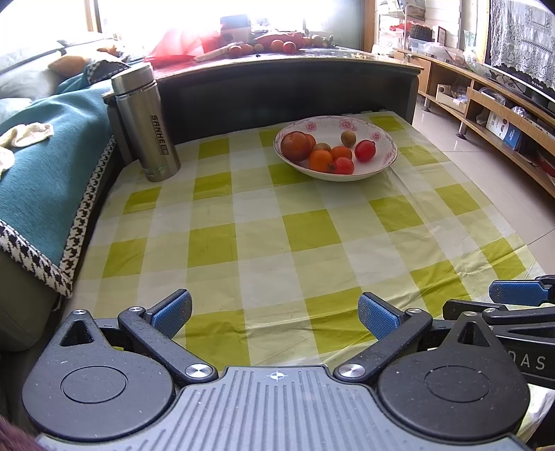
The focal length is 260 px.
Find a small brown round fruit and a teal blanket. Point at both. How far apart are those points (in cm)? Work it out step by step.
Small brown round fruit: pixel (295, 146), depth: about 32.4 cm
Teal blanket: pixel (68, 177), depth: about 25.8 cm
Difference in the image plane: about 30.6 cm
Depth difference = 32.4 - 25.8 = 6.6 cm
Straight-line distance = sqrt(difference in the image plane^2 + depth difference^2) = sqrt(30.6^2 + 6.6^2) = 31.3 cm
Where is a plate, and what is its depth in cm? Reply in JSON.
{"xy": [326, 129], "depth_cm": 40.7}
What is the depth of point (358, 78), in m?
0.418
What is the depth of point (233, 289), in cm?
23.9
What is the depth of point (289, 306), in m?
0.224
